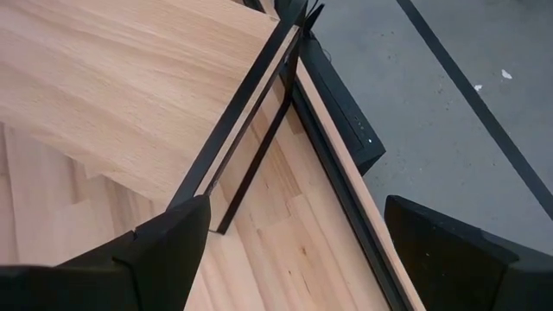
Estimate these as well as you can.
Estimate depth: the spot at pixel [458, 151]. [cm] A rough figure will do. Use a full sentence. The picture puts the spot at pixel [458, 151] at a depth of 125 centimeters.
Would you say the spot at pixel [507, 183] is behind the spot at pixel [18, 220], depth-wise, from the camera's view? Yes
Tell me how far it is between the spot at pixel [507, 183] and the spot at pixel [548, 233]. [cm] A rough figure will do. Use a full sentence. The real-world distance between the spot at pixel [507, 183] and the spot at pixel [548, 233] is approximately 23 centimeters.
From this vantage point, how far off is the spot at pixel [218, 239]? [cm] A rough figure will do. Use a full sentence. As far as I can tell, the spot at pixel [218, 239] is 35 centimeters from the camera.
What's nearer the camera in this picture, the spot at pixel [548, 233] or the spot at pixel [15, 150]? Use a full sentence. Of the spot at pixel [548, 233] and the spot at pixel [15, 150], the one in front from the camera's view is the spot at pixel [15, 150].
distance from the spot at pixel [218, 239] to the spot at pixel [458, 151]? [cm] A rough figure will do. Use a full sentence. The distance from the spot at pixel [218, 239] to the spot at pixel [458, 151] is 127 centimeters.
Give the 3D distance separating the spot at pixel [359, 125] and the spot at pixel [15, 150]. [cm] A rough figure will do. Use a full sentence. The spot at pixel [359, 125] and the spot at pixel [15, 150] are 80 centimeters apart.
